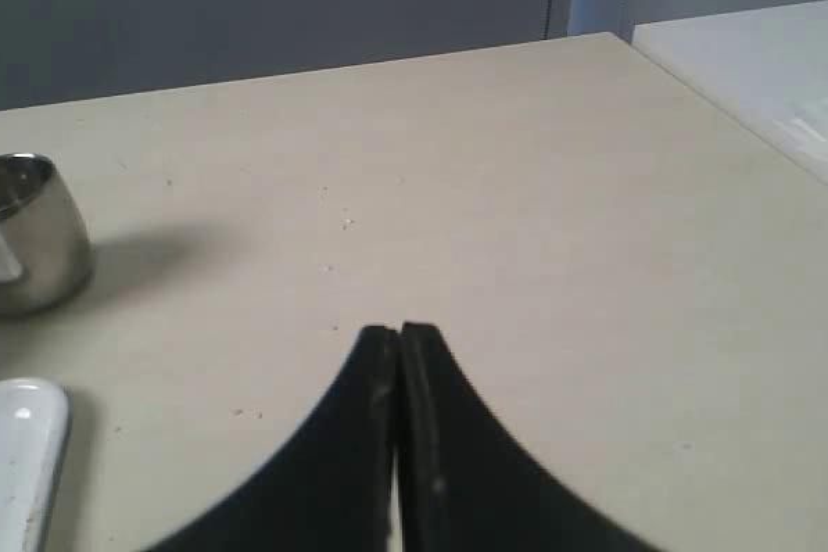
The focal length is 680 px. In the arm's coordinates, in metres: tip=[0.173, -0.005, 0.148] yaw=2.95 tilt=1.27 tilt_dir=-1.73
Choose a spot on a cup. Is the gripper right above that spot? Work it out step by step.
Cup: pixel (17, 233)
Going straight down, the gripper lands: below the image
Gap right in the image: about -0.215 m
Gap up in the image: about 0.202 m
Image right, in the arm's axes = (cos(yaw), sin(yaw)) = (cos(2.95), sin(2.95)) = (-0.982, 0.190)
Image up, in the arm's axes = (-sin(yaw), cos(yaw)) = (-0.190, -0.982)
Move = gap right * image right + gap up * image up = -0.215 * (-0.982, 0.190) + 0.202 * (-0.190, -0.982) = (0.173, -0.239) m
New position = tip + move = (0.173, -0.005) + (0.173, -0.239) = (0.346, -0.244) m
Distance to move = sqrt(0.173^2 + (-0.239)^2) = 0.295 m
Lined up (within 0.02 m)? 0.295 >= 0.02, so no
